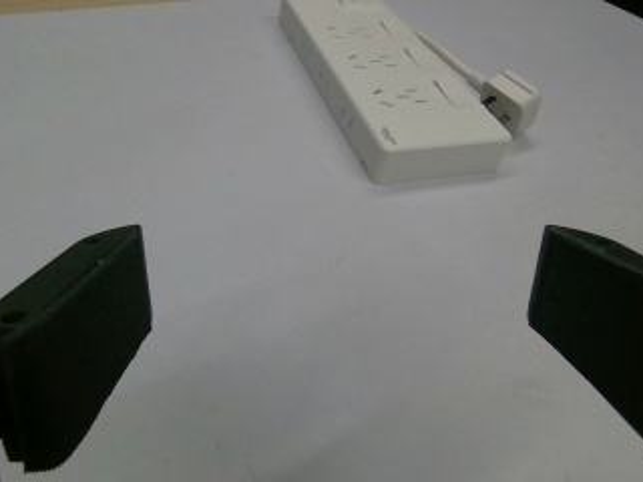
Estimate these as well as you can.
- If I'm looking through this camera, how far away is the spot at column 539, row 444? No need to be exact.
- 16cm
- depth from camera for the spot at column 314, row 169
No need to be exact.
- 25cm
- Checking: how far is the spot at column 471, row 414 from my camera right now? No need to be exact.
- 17cm
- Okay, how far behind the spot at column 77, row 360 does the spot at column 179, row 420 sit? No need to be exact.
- 8cm
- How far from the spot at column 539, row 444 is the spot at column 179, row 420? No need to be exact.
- 13cm
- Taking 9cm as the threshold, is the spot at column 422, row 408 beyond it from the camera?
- Yes
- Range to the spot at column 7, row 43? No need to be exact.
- 29cm
